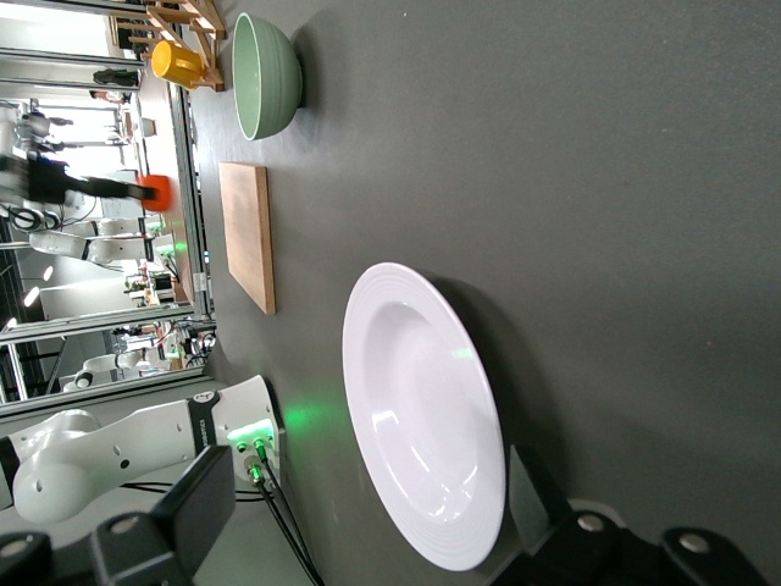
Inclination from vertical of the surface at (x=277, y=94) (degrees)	16
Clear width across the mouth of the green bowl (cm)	12.6
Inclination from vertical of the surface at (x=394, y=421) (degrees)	68
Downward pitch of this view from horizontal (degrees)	27
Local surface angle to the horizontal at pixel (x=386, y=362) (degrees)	27
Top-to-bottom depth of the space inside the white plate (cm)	2.9
